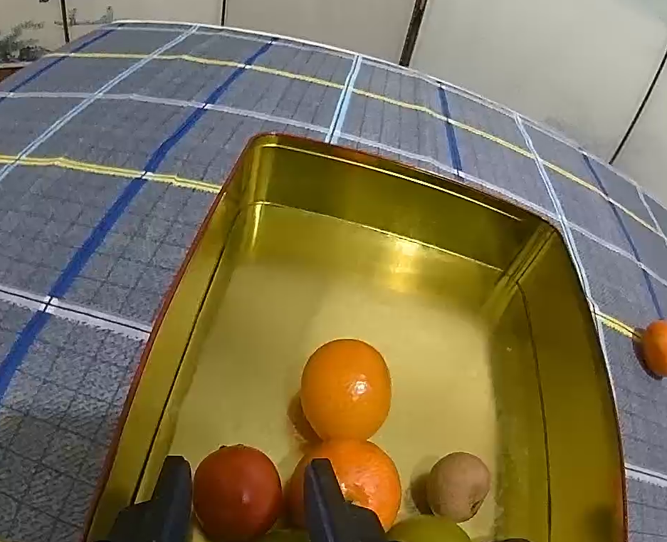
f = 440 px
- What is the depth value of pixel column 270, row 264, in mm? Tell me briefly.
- I'd estimate 215 mm.
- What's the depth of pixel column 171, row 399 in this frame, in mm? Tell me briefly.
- Around 151 mm.
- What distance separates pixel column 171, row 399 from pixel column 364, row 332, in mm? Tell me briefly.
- It comes to 92 mm.
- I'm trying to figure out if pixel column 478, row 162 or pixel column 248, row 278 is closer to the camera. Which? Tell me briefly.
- Pretty sure it's pixel column 248, row 278.
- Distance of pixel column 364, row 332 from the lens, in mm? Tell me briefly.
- Approximately 201 mm.
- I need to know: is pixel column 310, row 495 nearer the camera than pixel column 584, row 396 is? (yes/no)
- yes
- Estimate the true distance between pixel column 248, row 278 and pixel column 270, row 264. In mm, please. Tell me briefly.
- Around 15 mm, point to point.
